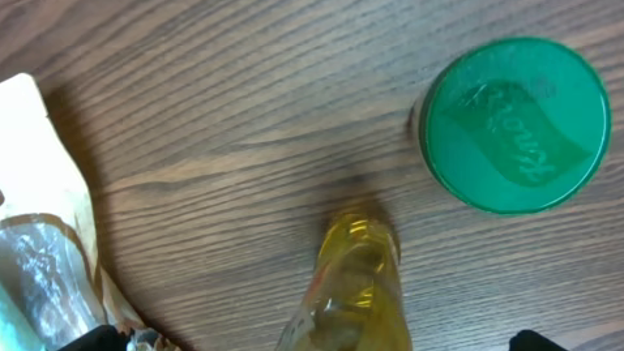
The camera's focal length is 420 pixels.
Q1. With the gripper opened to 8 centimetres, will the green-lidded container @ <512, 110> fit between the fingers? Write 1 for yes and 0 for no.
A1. 1

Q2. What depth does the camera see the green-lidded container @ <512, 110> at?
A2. 153 millimetres, roughly.

